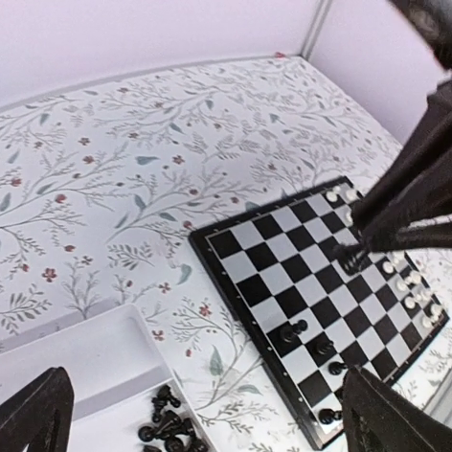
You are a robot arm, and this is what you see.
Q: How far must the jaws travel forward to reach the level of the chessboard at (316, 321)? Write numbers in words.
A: Twenty centimetres.
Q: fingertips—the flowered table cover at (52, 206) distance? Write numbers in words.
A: Thirty-five centimetres.
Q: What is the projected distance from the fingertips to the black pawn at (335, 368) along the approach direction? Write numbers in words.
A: Fifteen centimetres.
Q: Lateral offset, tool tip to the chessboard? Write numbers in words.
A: Twelve centimetres to the right.
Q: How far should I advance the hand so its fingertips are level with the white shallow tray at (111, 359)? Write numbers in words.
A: Fourteen centimetres.
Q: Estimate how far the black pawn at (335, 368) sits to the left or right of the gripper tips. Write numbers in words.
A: Fourteen centimetres to the right.
